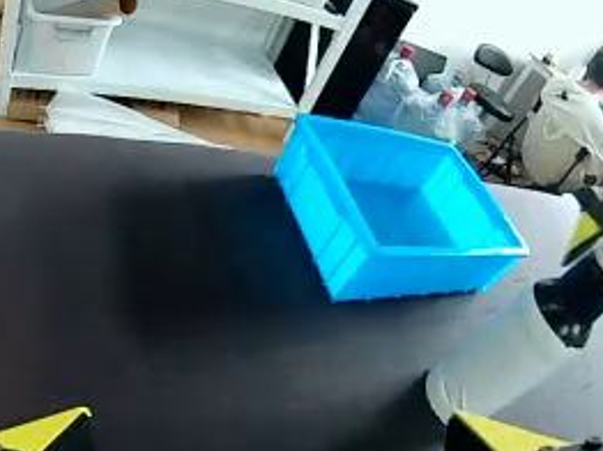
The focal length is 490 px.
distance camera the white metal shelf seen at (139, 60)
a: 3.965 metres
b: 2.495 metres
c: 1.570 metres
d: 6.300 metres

c

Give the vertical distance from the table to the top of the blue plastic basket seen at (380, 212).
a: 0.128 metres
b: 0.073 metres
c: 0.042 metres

b

